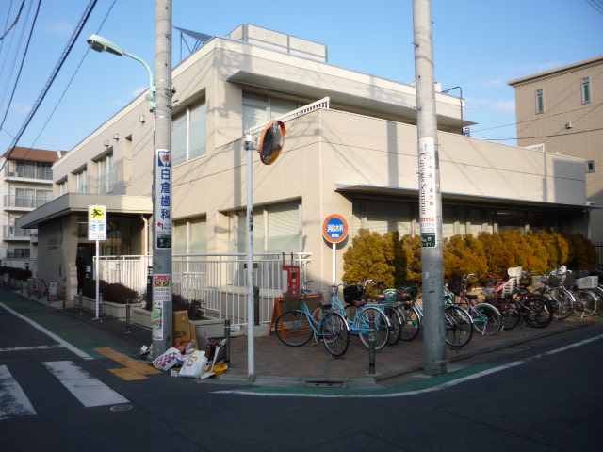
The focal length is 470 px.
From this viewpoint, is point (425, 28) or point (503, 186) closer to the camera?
point (425, 28)

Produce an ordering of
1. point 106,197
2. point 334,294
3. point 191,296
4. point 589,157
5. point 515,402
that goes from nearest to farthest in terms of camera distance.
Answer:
point 515,402 → point 334,294 → point 191,296 → point 106,197 → point 589,157

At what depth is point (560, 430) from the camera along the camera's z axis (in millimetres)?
4625

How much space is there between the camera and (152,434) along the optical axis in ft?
15.8

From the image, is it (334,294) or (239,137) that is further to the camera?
(239,137)

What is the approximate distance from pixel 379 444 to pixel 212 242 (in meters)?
11.7

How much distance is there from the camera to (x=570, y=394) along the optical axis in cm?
582

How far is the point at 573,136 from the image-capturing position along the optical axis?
27734mm

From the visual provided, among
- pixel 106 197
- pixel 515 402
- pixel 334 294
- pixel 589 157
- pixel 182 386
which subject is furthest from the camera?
pixel 589 157

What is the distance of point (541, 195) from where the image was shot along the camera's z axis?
58.5 ft

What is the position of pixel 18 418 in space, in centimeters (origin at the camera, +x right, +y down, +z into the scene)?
(-322, 219, 529)

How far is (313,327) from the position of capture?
9297mm

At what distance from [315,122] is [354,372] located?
21.2ft

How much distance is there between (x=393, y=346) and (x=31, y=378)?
639 cm

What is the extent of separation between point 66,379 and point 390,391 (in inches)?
193

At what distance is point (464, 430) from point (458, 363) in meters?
3.59

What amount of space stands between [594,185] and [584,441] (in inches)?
1072

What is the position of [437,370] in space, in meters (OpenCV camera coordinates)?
(2.13, 2.26, 7.28)

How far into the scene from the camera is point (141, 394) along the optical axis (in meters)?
6.44

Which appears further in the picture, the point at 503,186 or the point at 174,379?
the point at 503,186

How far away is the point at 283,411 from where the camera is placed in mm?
5590

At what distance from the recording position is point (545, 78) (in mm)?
29062

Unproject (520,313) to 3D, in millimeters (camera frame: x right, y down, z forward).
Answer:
(5107, 2032, 10859)
